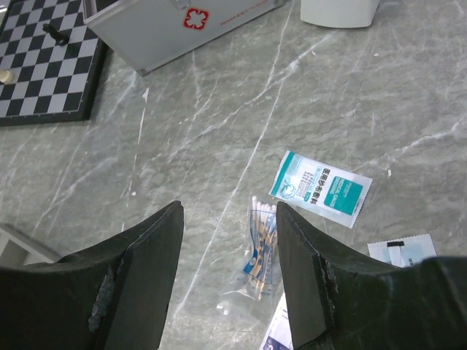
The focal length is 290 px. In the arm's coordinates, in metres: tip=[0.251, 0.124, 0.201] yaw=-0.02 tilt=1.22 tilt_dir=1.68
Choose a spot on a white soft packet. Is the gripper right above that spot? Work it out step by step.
White soft packet: pixel (333, 192)
Where the gripper would land: (295, 240)
Gap right in the image ≈ 0.046 m
Gap up in the image ≈ 0.051 m
Image right, in the arm's axes = (cos(yaw), sin(yaw)) = (cos(-0.02), sin(-0.02)) = (1.000, -0.020)
Image up, in the arm's axes = (-sin(yaw), cos(yaw)) = (0.020, 1.000)
Move = gap right · image right + gap up · image up = 0.046 · (1.000, -0.020) + 0.051 · (0.020, 1.000) = (0.047, 0.050) m
Goal = tip + move = (0.251, 0.124) + (0.047, 0.050) = (0.298, 0.174) m
Length of the move = √(0.047² + 0.050²) = 0.069 m
Lined up (within 0.02 m)? 0.069 ≥ 0.02, so no
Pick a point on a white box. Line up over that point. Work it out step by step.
White box: pixel (149, 32)
Where the gripper would land: (295, 240)
Gap right in the image ≈ -0.172 m
Gap up in the image ≈ 0.285 m
Image right, in the arm's axes = (cos(yaw), sin(yaw)) = (cos(-0.02), sin(-0.02)) = (1.000, -0.020)
Image up, in the arm's axes = (-sin(yaw), cos(yaw)) = (0.020, 1.000)
Move = gap right · image right + gap up · image up = -0.172 · (1.000, -0.020) + 0.285 · (0.020, 1.000) = (-0.166, 0.288) m
Goal = tip + move = (0.251, 0.124) + (-0.166, 0.288) = (0.085, 0.412) m
Length of the move = √((-0.166)² + 0.288²) = 0.332 m
Already lined up (within 0.02 m)? 0.332 ≥ 0.02, so no
